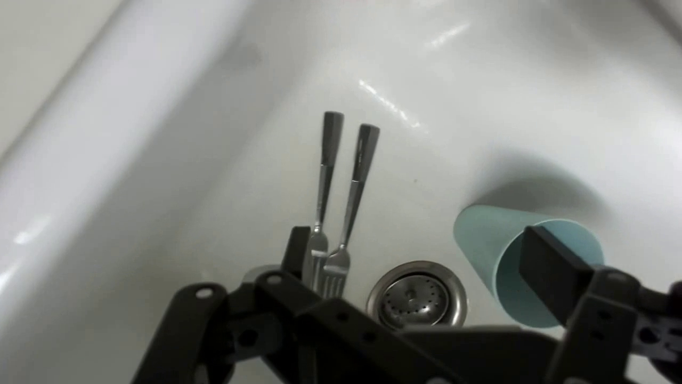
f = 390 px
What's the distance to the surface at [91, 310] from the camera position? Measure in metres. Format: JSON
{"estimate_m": 0.299}

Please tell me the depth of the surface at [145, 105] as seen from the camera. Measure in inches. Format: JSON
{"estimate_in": 7.4}

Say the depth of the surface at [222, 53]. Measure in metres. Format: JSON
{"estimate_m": 0.205}

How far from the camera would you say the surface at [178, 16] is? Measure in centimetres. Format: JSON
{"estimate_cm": 18.3}

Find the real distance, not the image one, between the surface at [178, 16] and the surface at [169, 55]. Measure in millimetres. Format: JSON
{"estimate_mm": 19}

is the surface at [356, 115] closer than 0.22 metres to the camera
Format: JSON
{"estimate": false}

